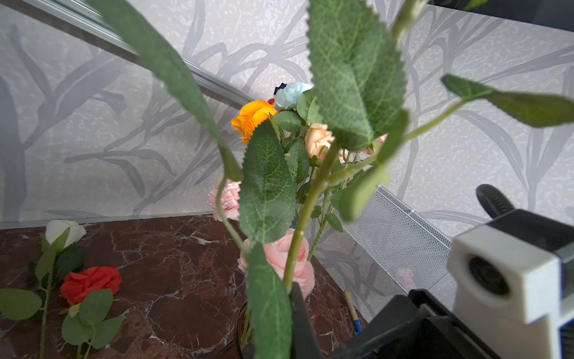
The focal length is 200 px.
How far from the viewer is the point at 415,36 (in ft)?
2.385

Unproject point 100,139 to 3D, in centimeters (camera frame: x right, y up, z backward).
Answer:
(-38.5, 7.6, -41.7)

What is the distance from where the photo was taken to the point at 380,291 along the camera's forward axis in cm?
73.4

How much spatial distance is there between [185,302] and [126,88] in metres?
0.431

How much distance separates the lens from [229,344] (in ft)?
1.379

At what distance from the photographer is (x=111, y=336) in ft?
1.095

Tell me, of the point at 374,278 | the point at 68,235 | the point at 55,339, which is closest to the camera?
the point at 55,339

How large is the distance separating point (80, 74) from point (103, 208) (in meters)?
0.297

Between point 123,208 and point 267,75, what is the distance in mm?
511

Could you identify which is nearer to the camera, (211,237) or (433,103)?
(211,237)

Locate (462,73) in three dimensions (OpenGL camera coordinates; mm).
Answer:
(561, 312, -637)

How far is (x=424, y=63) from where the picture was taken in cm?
70.3

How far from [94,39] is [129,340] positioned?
478 mm

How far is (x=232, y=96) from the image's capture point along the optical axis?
0.497 m

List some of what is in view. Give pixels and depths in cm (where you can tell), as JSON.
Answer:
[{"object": "white rose", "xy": [62, 226], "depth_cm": 37.6}, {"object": "stem", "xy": [305, 211]}]

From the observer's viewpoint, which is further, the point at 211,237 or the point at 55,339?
the point at 211,237

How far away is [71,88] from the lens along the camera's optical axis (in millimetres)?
348

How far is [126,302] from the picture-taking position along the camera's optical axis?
0.383 metres
